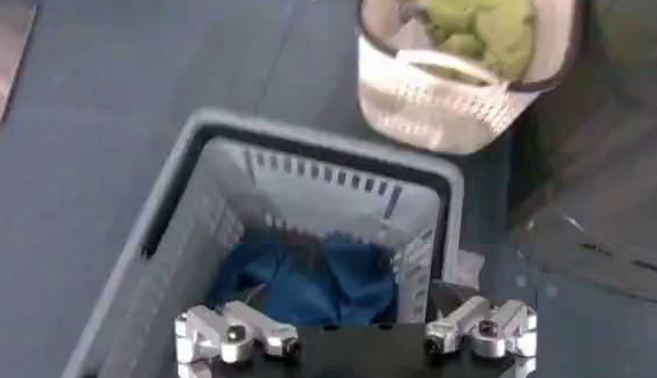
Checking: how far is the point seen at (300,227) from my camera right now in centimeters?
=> 56.2
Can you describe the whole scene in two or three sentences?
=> A large grey plastic basket with blue fabric at the bottom sits below the gripper on a dark blue-grey surface. Behind it is a smaller pale basket holding something yellow-green. The metal joints of the gripper show along the bottom edge.
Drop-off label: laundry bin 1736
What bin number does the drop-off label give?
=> The label gives bin number 1736.
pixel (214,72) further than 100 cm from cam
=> no
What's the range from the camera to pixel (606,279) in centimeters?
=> 55.9
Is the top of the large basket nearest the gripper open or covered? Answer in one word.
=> Open
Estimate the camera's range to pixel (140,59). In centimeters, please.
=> 78.9
